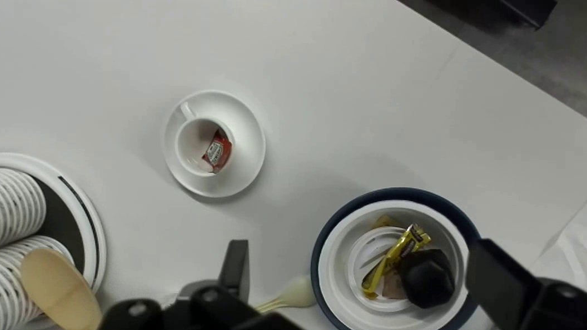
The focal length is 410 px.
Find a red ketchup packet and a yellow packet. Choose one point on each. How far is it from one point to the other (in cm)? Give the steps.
Red ketchup packet: at (217, 153), depth ~ 42.9 cm
Yellow packet: at (412, 240), depth ~ 44.1 cm
Offset across the image ~ 22.9 cm
Depth offset = 44.1 - 42.9 = 1.2 cm
Straight-line distance = sqrt(offset across the image**2 + depth offset**2) = sqrt(22.9**2 + 1.2**2) = 22.9 cm
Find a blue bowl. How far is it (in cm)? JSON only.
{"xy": [420, 196], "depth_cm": 40.0}
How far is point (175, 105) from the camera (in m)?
0.46
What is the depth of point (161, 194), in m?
0.50
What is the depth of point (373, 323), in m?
0.45
